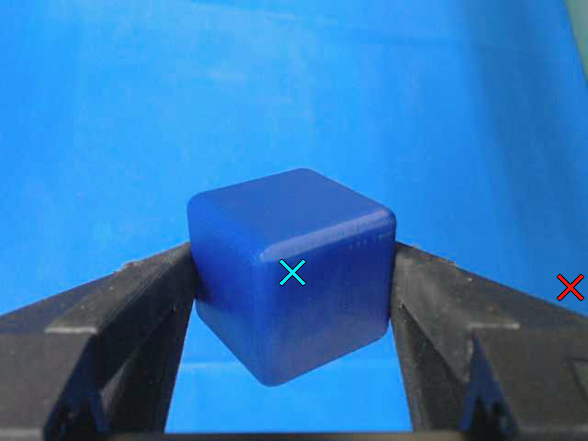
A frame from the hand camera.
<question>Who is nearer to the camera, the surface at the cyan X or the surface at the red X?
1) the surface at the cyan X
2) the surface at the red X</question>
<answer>1</answer>
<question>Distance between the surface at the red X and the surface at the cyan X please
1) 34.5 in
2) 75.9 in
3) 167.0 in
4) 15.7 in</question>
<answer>4</answer>
